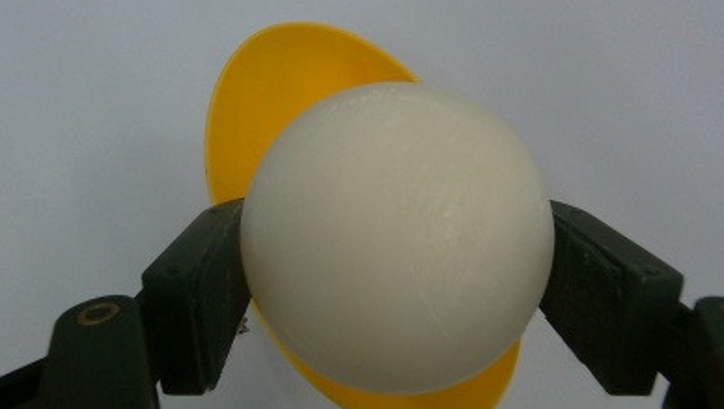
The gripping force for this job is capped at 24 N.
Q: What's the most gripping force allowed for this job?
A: The gripping force may go up to 24 N.
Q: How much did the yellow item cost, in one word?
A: Unknown
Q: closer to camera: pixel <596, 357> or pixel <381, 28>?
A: pixel <596, 357>
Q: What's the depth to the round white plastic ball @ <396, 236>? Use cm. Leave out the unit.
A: 7.0
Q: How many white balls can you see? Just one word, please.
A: One
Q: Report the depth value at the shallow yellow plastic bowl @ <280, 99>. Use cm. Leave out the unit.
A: 13.9
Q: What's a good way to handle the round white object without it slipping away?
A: Grip it evenly on opposite sides around its widest part, and keep it steady while moving.
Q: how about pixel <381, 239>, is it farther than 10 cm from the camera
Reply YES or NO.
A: NO
